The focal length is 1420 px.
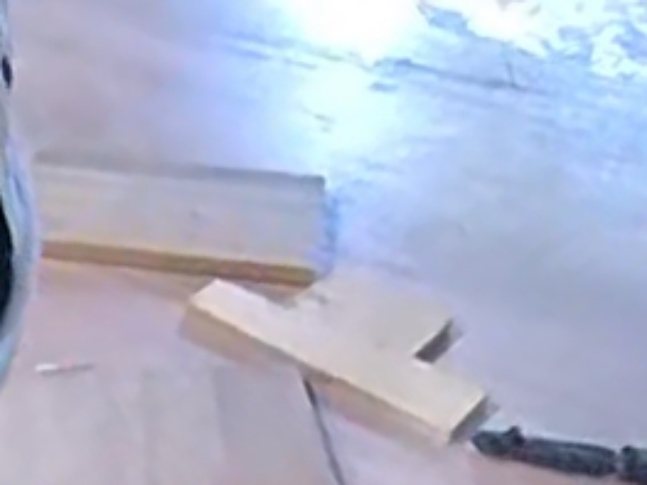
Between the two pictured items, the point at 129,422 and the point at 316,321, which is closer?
the point at 129,422

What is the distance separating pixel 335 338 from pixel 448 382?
0.261 ft

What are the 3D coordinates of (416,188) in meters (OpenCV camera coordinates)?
(0.075, -0.043, 1.140)

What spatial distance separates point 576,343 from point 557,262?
10.4cm

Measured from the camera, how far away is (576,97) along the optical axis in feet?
4.133

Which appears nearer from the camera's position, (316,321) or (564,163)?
(316,321)

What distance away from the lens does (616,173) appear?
3.758 feet

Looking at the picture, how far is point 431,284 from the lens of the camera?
1.007 metres

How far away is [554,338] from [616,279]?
99 mm

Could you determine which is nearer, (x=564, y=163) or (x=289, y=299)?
(x=289, y=299)

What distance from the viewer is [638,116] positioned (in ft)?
4.040

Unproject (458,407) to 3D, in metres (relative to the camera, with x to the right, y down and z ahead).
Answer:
(0.083, 0.101, 0.876)

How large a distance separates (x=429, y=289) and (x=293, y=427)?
186 millimetres

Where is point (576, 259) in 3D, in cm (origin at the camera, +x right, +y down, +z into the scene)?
(18.7, 1.3, 105.7)

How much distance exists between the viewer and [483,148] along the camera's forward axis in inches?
46.56

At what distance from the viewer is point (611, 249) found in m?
1.072

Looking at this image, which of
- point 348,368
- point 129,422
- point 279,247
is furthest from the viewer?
point 279,247

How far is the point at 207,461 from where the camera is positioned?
808 millimetres

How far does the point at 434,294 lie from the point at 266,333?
0.462ft

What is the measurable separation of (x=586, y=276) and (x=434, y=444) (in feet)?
0.800

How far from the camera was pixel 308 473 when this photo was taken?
2.692ft

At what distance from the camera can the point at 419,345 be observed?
36.17 inches

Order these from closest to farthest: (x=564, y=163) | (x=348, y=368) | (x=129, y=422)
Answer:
(x=129, y=422) → (x=348, y=368) → (x=564, y=163)
